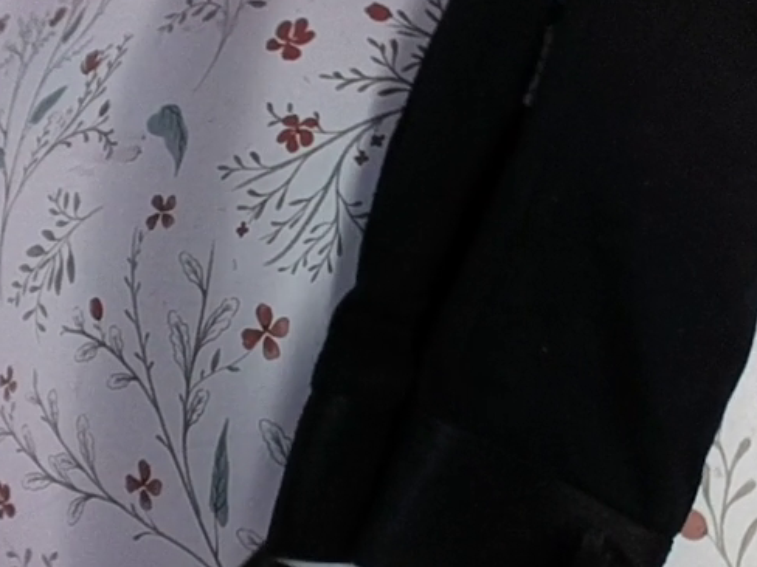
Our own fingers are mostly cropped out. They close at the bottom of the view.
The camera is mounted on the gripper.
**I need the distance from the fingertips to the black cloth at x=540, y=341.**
approximately 4.8 centimeters

